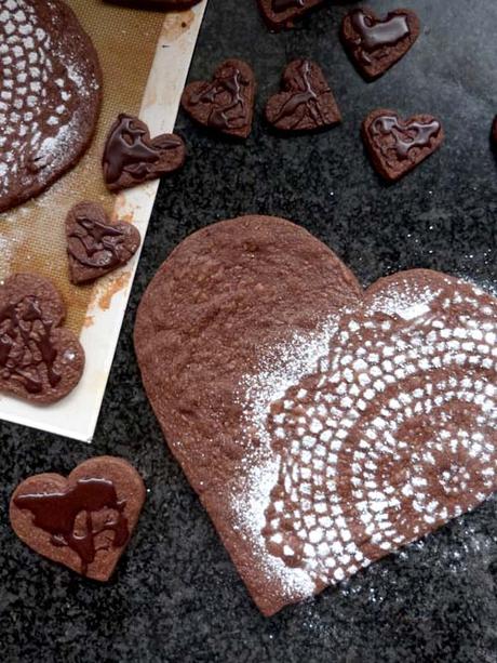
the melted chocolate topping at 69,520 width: 5.4 centimeters
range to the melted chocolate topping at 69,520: 57.0 centimeters
